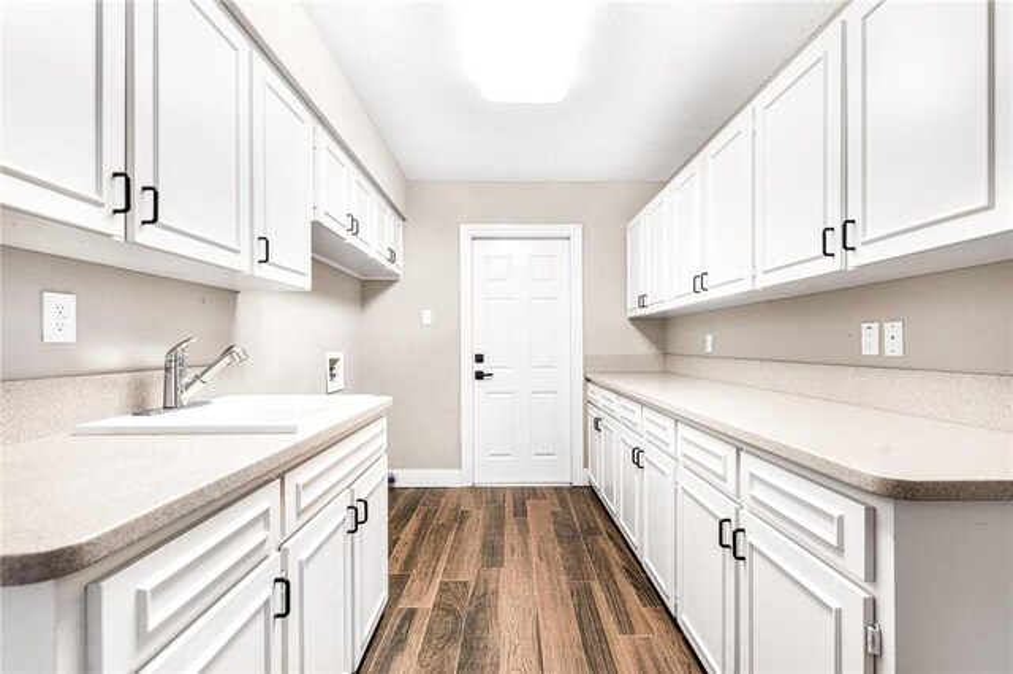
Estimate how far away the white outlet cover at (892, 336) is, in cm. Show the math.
Edges: (893, 321), (894, 357)
True span ≈ 12.2 cm
Apparent span = √((894 - 893)² + (357 - 321)²) = 36 px
Focal length ≈ 480 px
Depth = focal length · true span / apparent span = 480 · 12.2 / 36 = 162.7 cm
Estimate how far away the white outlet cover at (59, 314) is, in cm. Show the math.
Edges: (59, 292), (59, 343)
True span ≈ 12.5 cm
Apparent span = 343 - 292 = 51 px
Depth = focal length · true span / apparent span = 480 · 12.5 / 51 = 117.6 cm
